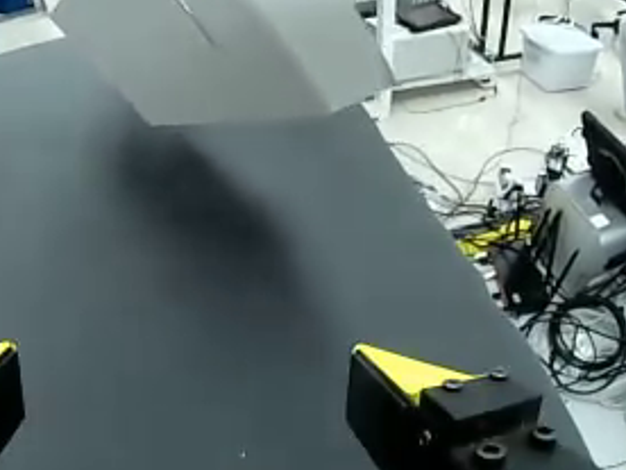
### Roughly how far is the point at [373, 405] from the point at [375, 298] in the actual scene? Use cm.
21.1 centimetres

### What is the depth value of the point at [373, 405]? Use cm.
10.2 centimetres

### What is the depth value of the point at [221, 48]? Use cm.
23.4 centimetres

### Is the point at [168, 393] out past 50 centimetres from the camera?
no

